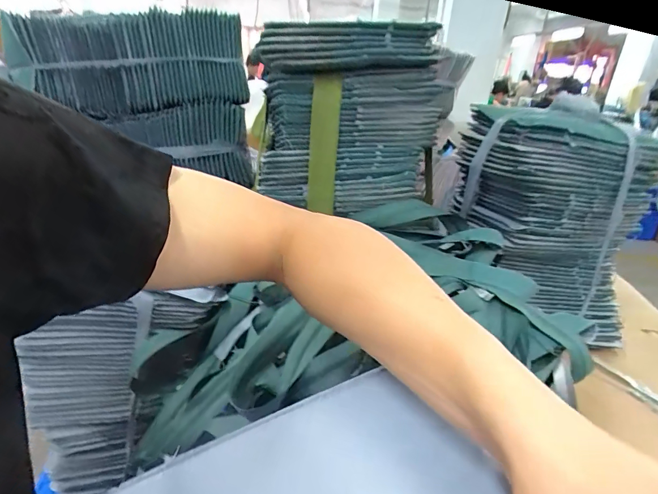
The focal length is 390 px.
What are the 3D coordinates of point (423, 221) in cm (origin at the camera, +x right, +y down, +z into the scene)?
(16.9, -4.5, 69.4)

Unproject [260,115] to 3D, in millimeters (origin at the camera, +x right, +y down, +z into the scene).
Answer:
(-127, -245, 718)

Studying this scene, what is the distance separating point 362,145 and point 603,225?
45.4cm

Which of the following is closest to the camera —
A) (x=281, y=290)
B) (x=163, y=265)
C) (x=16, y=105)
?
(x=16, y=105)

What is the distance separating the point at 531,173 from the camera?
634 mm

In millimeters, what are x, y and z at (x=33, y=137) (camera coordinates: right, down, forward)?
(-157, -58, 206)

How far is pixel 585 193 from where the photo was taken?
66.2 centimetres

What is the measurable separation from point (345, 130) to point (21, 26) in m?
0.739

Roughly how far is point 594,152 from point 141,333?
787 millimetres

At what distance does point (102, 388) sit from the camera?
62.9cm

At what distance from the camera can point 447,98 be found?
1.225 meters

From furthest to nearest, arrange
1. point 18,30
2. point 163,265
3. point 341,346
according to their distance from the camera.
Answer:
point 18,30 > point 341,346 > point 163,265

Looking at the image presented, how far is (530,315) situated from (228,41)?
0.878 metres

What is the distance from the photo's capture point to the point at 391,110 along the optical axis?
656mm

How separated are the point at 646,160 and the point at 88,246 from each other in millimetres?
798

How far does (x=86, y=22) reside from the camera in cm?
84.5

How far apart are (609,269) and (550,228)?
0.190 metres

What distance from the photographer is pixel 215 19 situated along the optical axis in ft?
2.912

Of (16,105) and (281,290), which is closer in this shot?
(16,105)

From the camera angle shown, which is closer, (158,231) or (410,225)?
(158,231)

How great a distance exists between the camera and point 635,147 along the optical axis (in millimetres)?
627

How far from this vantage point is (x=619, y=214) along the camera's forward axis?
0.677m

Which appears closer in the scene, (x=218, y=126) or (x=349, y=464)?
(x=349, y=464)
